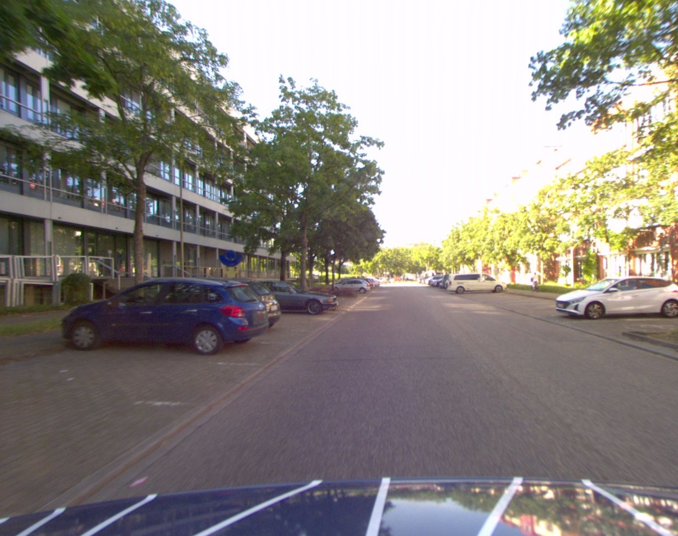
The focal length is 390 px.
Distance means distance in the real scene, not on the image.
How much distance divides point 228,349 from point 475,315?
9.86 m

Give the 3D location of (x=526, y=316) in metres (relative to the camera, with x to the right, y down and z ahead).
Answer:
(7.64, 1.94, 14.80)

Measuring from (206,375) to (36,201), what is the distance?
19.0m

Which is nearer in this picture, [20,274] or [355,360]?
[355,360]

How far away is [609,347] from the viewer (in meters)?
8.26

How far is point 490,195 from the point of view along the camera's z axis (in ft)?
242

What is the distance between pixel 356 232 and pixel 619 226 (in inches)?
821

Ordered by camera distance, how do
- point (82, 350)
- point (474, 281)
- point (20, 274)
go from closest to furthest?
point (82, 350) → point (20, 274) → point (474, 281)

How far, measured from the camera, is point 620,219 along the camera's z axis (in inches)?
927

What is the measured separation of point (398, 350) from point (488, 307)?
1217cm

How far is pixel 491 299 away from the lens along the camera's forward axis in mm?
25121

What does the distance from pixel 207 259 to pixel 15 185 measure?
1885 centimetres

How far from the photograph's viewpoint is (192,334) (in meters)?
8.08

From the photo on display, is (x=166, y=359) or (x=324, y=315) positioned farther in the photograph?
(x=324, y=315)

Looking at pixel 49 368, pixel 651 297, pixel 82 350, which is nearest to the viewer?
pixel 49 368

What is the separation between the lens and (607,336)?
944cm

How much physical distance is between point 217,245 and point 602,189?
32.6 m

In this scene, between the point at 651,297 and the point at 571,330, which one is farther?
the point at 651,297

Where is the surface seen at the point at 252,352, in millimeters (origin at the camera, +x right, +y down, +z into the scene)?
(-1830, 1900, 8982)

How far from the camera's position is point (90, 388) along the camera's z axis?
631cm

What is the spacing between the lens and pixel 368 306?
21.8 m

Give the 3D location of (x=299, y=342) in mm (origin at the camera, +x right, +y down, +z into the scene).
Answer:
(-923, 1940, 10178)

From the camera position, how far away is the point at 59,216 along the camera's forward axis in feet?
72.6
